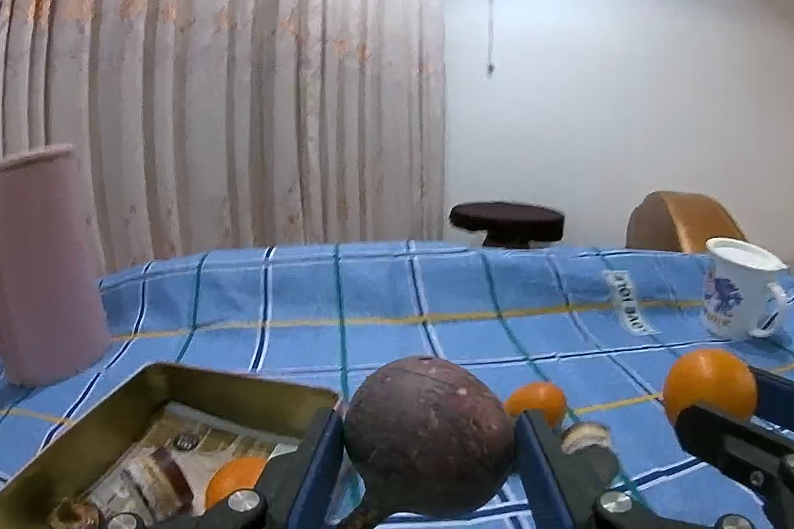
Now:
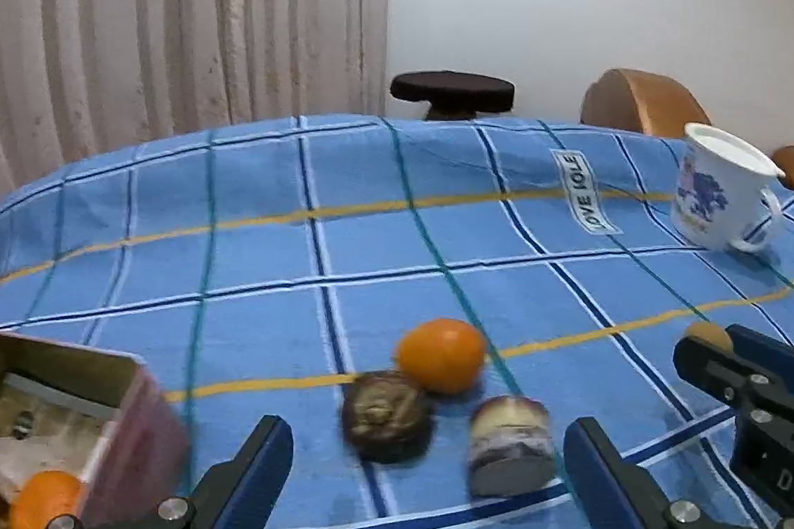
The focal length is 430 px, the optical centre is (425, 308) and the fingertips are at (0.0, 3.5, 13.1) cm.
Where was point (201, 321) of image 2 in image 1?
[345, 386]
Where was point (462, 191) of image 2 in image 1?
[537, 305]
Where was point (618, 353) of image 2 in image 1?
[658, 411]
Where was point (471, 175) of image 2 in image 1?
[544, 292]
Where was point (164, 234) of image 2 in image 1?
[298, 323]
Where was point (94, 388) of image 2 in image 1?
[262, 420]
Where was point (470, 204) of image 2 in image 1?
[543, 315]
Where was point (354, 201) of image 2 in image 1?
[456, 310]
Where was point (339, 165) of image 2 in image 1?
[443, 282]
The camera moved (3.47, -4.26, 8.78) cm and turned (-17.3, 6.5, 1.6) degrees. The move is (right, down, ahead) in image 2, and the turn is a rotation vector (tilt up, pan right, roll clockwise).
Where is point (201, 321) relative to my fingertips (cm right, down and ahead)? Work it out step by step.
Same point in image 1: (345, 386)
Lens distortion: too large to triangulate
Depth ≈ 22.3 cm
Right of the camera ≈ -12.9 cm
Down from the camera ≈ 0.7 cm
From the fingertips = (right, down, depth) − fingertips = (-12.9, 0.7, 22.3) − (0.0, 3.5, 13.1) = (-12.9, -2.8, 9.2) cm
Between the fingers? no
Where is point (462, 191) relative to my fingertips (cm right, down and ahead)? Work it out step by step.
Same point in image 1: (537, 305)
Lens distortion: too large to triangulate
Depth ≈ 33.4 cm
Right of the camera ≈ 2.9 cm
Down from the camera ≈ -9.3 cm
From the fingertips = (right, down, depth) − fingertips = (2.9, -9.3, 33.4) − (0.0, 3.5, 13.1) = (2.9, -12.8, 20.3) cm
Between the fingers? no
